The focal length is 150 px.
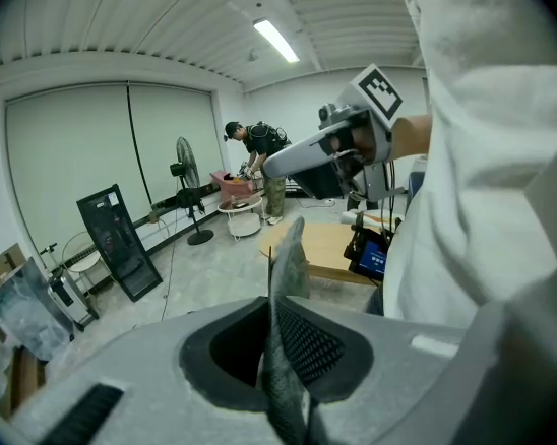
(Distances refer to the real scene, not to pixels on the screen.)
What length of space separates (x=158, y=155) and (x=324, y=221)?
9.438 ft

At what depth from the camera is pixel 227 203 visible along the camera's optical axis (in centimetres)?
217.7

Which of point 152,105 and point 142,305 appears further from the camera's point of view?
point 152,105

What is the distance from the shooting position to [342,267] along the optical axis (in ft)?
2.456

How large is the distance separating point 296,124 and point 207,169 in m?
2.286

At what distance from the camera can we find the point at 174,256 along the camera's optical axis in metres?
1.794

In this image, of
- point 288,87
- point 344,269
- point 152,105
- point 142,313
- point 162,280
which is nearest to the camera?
point 344,269

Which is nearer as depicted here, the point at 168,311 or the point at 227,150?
the point at 168,311

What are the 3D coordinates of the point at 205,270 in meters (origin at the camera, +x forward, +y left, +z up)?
(1.515, 0.783, -0.527)

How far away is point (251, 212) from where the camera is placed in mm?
2519

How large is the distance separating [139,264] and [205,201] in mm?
1866

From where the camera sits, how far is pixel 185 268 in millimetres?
1558

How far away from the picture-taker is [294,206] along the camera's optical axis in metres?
2.958

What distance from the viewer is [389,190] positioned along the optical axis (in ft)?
0.622

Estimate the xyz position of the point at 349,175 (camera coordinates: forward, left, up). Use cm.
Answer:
(20.1, -10.0, 6.6)

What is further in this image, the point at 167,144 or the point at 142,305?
the point at 167,144

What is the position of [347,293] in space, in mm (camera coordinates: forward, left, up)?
(1104, -548, -561)

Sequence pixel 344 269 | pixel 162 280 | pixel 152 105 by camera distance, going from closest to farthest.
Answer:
pixel 344 269 < pixel 162 280 < pixel 152 105

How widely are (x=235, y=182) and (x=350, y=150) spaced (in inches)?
111.10

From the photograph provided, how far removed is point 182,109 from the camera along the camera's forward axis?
7.031ft

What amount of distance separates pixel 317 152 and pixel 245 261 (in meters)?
1.601

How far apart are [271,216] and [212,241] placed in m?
1.018

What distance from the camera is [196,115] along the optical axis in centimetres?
245.1
